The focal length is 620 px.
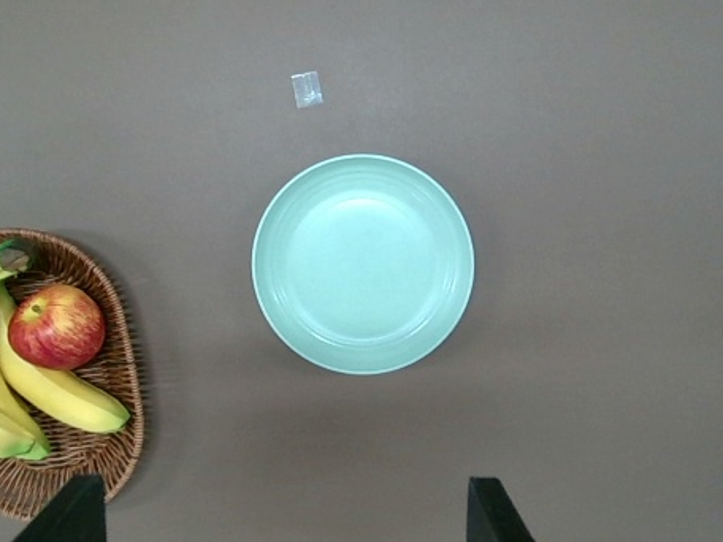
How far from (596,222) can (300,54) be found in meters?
0.311

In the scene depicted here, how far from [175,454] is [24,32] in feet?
1.396

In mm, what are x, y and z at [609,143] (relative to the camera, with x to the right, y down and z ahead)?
(223, -115, 563)

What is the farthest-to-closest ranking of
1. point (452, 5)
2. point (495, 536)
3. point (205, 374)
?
1. point (205, 374)
2. point (452, 5)
3. point (495, 536)

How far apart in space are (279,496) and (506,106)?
0.427 metres

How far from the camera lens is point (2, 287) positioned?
0.534 metres

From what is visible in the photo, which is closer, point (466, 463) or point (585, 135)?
point (585, 135)

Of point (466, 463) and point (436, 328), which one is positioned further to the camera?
point (466, 463)

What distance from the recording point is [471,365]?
0.587 m

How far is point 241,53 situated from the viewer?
1.806 feet

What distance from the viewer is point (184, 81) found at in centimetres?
55.3

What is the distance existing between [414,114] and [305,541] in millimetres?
424

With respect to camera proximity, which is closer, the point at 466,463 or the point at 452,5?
the point at 452,5

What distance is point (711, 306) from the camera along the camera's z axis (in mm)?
582

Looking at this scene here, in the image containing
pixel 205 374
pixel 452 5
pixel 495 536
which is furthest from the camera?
pixel 205 374

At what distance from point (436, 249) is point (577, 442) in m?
0.230

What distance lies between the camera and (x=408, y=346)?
56.6 cm

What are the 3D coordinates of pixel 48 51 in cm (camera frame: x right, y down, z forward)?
(-29.2, -20.4, 54.9)

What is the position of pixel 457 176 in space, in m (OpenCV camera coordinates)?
(0.087, -0.086, 0.566)

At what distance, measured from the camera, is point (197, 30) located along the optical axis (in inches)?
21.57

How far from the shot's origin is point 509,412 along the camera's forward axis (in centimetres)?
59.2

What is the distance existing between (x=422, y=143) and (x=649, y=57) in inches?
8.42

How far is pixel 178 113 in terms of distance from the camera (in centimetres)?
55.7
